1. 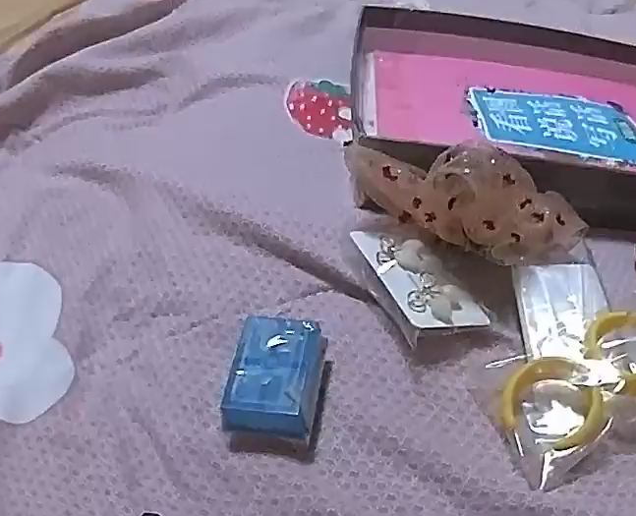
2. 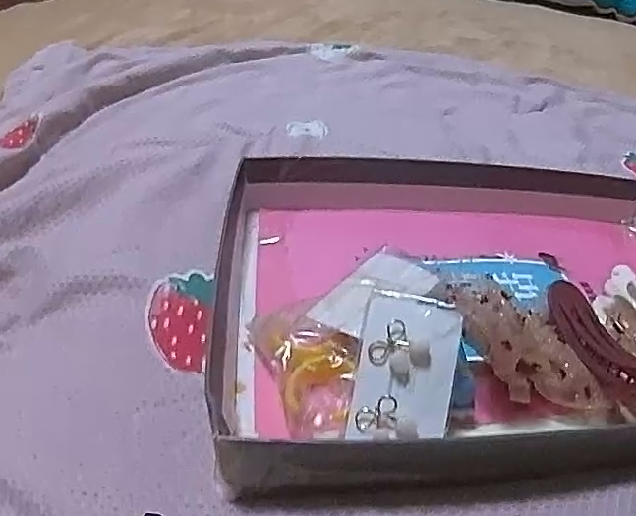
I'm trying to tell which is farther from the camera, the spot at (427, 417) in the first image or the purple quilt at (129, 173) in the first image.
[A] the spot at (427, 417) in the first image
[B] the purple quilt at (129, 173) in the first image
[B] the purple quilt at (129, 173) in the first image
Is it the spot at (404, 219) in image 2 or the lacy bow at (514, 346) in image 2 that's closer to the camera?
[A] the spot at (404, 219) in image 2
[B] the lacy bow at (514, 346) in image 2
[B] the lacy bow at (514, 346) in image 2
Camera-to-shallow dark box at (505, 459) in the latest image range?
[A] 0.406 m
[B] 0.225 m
[B] 0.225 m
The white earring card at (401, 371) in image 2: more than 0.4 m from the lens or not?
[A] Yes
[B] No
[B] No
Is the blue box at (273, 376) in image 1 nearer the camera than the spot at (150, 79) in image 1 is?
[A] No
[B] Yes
[B] Yes
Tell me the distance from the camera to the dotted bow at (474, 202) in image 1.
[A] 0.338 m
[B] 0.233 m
[B] 0.233 m
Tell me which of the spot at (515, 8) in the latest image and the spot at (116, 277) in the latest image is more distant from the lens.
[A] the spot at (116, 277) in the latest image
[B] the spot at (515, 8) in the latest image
[B] the spot at (515, 8) in the latest image
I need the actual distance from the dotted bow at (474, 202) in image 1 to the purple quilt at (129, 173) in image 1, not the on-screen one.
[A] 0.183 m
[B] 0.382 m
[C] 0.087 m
[A] 0.183 m
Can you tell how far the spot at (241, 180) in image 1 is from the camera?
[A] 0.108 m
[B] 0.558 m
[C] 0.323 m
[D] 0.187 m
[C] 0.323 m
